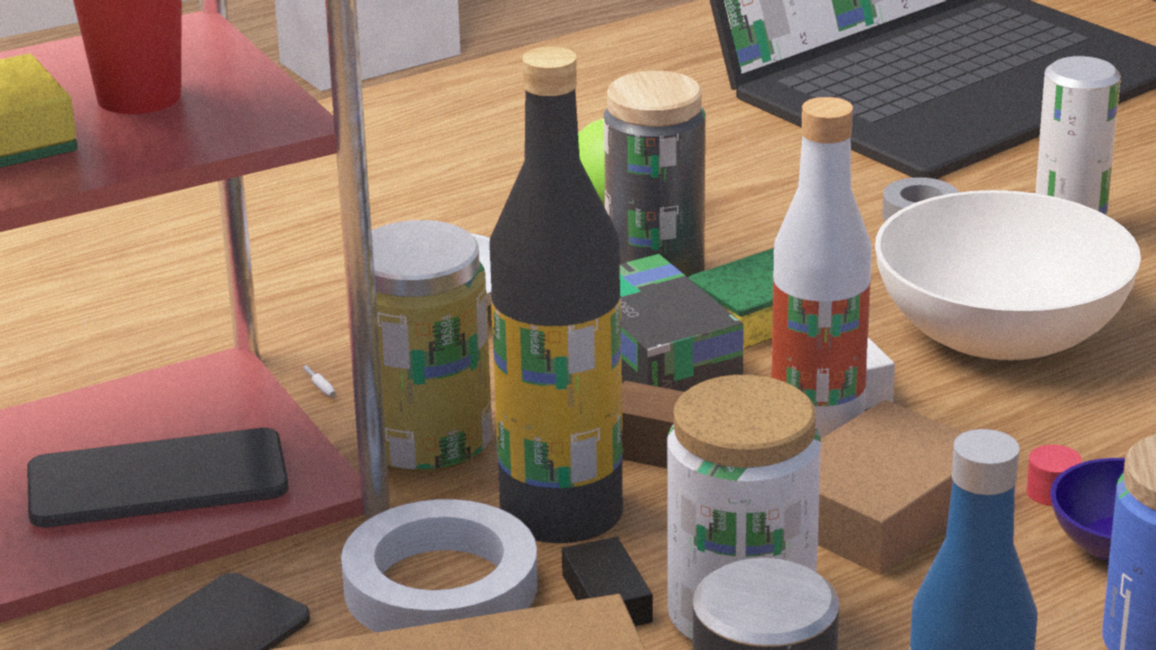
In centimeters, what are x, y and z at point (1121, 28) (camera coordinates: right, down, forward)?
(47.8, -26.1, 219.0)

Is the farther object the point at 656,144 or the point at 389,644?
the point at 656,144

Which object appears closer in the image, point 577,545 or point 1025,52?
point 577,545

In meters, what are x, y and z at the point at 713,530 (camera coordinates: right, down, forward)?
(0.074, 0.112, 1.358)

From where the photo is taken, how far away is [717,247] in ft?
6.025

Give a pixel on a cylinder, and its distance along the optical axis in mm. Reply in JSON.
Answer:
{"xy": [1048, 469], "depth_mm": 1516}

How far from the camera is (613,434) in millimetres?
1485

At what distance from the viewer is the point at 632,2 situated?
3.972 m

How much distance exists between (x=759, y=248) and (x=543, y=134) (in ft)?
1.536

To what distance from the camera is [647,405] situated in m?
1.571

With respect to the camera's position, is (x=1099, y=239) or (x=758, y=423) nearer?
(x=758, y=423)

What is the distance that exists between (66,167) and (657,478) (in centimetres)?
42.4

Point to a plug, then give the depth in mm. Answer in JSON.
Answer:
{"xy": [321, 382], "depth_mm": 1661}

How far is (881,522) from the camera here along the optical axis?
1446mm

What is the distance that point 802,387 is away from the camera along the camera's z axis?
1.554 meters

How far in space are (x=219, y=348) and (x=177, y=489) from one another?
21.4cm

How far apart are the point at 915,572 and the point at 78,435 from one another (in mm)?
541

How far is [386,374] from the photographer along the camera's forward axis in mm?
1537

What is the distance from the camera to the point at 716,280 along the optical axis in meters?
1.723
